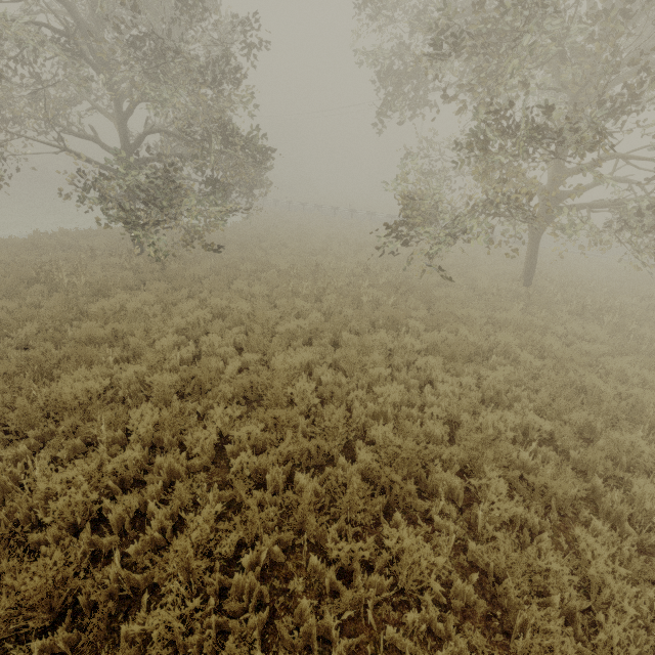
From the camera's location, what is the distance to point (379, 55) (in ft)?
39.2

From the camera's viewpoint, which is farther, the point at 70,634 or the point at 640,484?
the point at 640,484

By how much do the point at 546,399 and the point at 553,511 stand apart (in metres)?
2.27

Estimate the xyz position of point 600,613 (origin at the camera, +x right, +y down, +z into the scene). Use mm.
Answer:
(2494, 2615, 2994)

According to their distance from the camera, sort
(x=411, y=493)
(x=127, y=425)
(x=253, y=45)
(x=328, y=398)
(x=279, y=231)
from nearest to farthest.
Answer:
(x=411, y=493) < (x=127, y=425) < (x=328, y=398) < (x=253, y=45) < (x=279, y=231)

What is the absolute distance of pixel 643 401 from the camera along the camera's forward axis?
5.98 metres

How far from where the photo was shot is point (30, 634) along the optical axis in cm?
305

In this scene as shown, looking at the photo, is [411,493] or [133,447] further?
[133,447]

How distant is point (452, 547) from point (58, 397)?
6.00 m

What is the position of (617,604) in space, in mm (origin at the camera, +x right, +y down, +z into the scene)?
(2952, 2817, 3332)

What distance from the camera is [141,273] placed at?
1184cm

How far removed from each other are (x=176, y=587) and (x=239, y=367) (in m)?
4.45

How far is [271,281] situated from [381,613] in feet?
31.0

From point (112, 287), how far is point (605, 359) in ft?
44.5

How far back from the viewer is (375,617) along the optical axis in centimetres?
329

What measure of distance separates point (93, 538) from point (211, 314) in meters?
5.59

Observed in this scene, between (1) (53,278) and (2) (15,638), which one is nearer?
(2) (15,638)

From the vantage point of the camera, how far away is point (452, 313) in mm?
9922

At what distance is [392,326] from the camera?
30.0 feet

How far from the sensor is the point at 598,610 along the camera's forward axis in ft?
11.1

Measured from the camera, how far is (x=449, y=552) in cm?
379

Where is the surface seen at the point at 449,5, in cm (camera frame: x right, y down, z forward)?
(265, -698, 710)

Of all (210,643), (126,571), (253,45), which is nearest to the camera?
(210,643)
